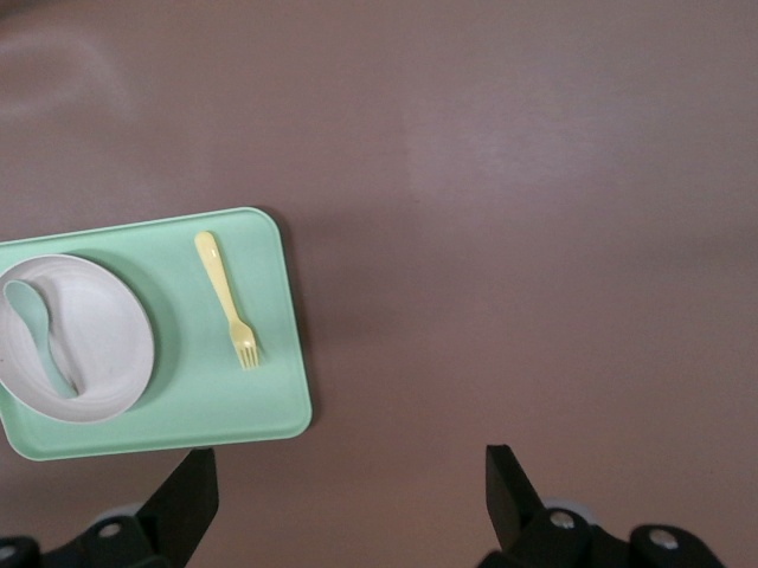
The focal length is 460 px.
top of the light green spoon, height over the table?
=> 0.030 meters
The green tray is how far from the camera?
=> 0.534 meters
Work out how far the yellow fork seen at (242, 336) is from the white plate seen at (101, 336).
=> 0.165 meters
